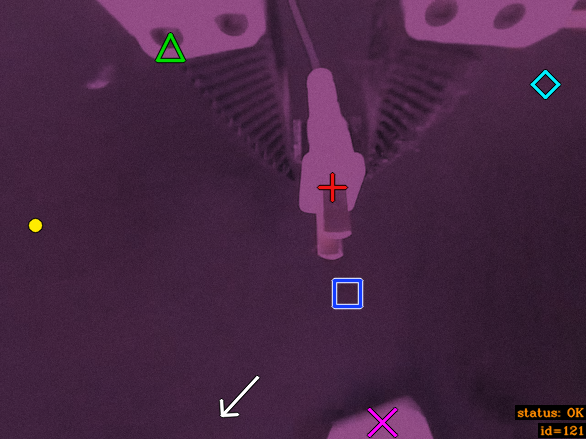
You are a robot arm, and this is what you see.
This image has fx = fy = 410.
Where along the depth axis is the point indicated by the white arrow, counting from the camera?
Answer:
14.5 cm
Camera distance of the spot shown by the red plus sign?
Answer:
11.6 cm
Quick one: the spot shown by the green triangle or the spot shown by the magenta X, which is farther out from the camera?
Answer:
the spot shown by the magenta X
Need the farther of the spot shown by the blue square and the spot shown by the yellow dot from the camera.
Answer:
the spot shown by the yellow dot
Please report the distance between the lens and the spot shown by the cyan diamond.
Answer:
15.4 cm
